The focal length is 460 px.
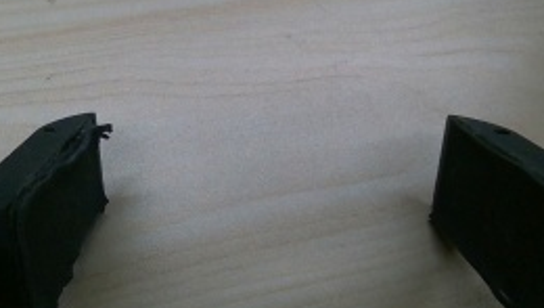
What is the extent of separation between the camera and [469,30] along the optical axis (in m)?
0.132

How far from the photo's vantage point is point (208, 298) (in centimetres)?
9.6

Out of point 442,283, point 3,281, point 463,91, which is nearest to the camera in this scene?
point 3,281

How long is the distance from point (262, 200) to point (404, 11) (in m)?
0.072

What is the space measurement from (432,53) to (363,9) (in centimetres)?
2.3

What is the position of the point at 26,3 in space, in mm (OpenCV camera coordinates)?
(-73, -45, 126)

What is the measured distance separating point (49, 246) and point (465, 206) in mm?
72

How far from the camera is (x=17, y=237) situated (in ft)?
0.205

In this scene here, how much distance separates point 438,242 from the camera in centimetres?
10.6

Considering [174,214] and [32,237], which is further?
[174,214]

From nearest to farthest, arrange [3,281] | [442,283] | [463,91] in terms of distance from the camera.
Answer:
[3,281], [442,283], [463,91]

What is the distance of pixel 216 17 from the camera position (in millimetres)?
128

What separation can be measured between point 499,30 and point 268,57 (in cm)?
6.7

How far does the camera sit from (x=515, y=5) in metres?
0.138

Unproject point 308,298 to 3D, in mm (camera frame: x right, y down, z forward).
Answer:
(7, 30, 98)

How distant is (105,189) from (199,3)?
0.061 meters

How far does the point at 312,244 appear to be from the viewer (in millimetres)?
103

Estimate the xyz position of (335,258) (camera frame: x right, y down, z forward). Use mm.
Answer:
(14, 23, 102)

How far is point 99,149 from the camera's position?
0.098 metres

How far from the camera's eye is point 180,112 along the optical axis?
11.4 centimetres

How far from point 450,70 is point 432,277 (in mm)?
56

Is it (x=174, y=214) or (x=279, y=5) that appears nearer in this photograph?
(x=174, y=214)
